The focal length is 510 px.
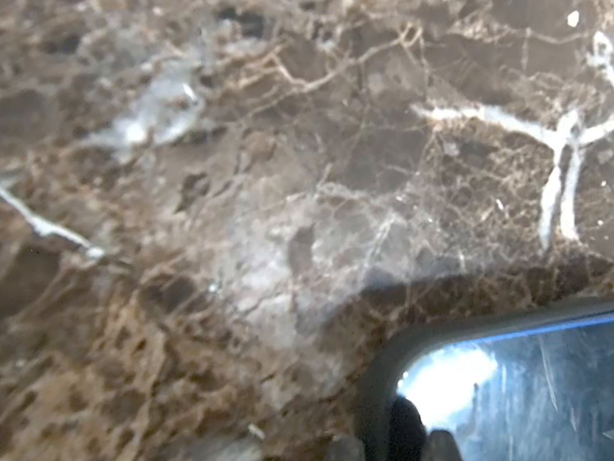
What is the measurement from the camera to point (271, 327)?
98 mm

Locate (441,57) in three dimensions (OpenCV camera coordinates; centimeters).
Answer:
(3.0, -3.6, 10.7)

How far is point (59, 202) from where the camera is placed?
84mm

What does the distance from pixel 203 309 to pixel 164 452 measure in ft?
0.072

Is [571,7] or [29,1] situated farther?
[571,7]

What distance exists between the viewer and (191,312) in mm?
92

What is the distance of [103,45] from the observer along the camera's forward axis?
8.4 cm

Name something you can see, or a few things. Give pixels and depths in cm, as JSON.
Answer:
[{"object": "screen", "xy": [597, 428], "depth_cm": 11.3}]

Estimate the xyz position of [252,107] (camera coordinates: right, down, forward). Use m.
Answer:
(-0.009, -0.021, 0.093)

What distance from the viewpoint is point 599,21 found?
125 millimetres

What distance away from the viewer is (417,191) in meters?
0.107

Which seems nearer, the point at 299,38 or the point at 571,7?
the point at 299,38

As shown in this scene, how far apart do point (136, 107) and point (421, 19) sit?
6.0 cm

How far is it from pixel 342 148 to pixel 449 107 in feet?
0.092

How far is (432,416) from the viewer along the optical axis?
0.097 metres

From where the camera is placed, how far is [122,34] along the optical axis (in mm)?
85

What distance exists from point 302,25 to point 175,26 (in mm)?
23
